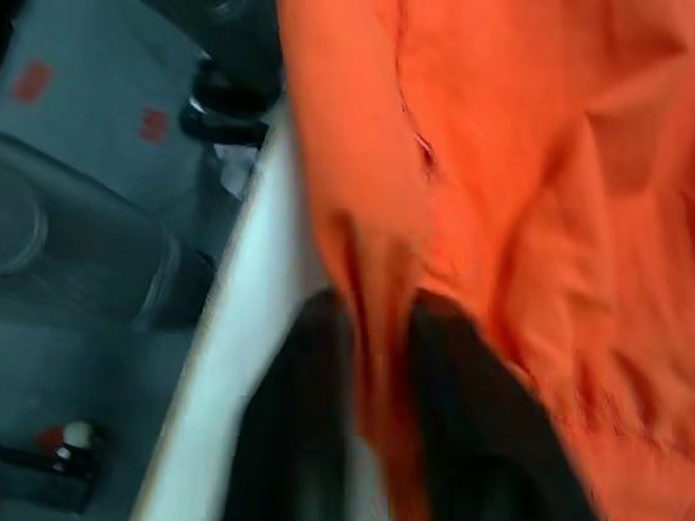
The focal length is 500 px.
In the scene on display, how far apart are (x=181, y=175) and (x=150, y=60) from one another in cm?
21.2

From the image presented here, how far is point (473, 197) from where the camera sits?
0.113 meters

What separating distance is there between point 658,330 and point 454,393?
0.212 feet

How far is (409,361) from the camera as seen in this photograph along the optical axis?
0.085 metres

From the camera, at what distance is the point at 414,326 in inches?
3.28

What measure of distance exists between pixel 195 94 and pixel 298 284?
724 millimetres

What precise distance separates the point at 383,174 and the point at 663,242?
76mm

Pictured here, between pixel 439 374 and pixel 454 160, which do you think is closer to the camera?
pixel 439 374

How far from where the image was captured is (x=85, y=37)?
0.826 metres

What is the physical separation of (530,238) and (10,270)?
9.35 inches

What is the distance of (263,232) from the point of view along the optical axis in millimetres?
117

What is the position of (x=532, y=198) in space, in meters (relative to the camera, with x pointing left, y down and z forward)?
(-0.043, -0.015, 0.120)

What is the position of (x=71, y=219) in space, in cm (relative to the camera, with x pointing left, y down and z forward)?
(14.8, -2.2, 26.0)

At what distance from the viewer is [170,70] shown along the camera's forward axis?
0.848m

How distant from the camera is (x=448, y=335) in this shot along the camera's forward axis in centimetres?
7.8

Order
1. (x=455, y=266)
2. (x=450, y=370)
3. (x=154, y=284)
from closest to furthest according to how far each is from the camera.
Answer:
(x=450, y=370) < (x=455, y=266) < (x=154, y=284)

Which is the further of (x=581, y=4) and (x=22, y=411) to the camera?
(x=22, y=411)

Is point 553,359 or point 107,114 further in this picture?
point 107,114

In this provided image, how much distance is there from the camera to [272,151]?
0.120 metres

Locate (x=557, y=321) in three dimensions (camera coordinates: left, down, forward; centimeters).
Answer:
(-4.3, 1.2, 10.4)

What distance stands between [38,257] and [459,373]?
0.244m

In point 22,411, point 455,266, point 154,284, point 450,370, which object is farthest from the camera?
point 22,411

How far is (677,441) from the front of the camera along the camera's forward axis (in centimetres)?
10.5
